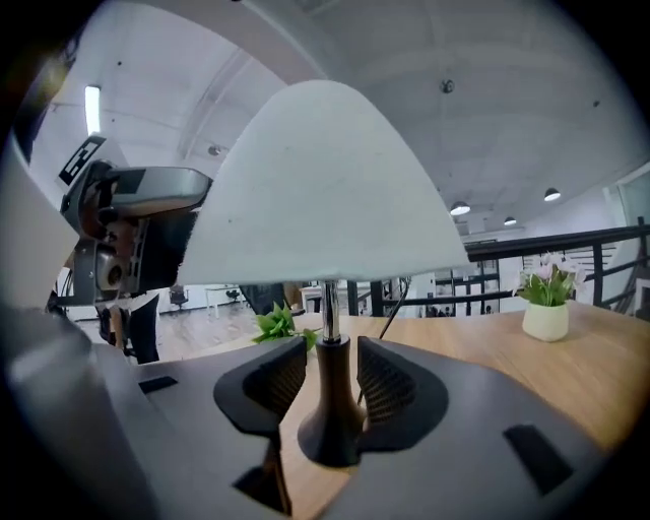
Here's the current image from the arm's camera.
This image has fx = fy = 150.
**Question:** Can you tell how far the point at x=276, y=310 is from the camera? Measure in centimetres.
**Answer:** The camera is 40.6 cm from the point at x=276, y=310.

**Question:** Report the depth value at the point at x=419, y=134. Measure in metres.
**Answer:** About 2.449 m.

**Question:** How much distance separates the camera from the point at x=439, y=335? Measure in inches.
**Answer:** Approximately 13.9 in.

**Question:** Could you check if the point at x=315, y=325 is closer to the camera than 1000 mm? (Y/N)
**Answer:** Y

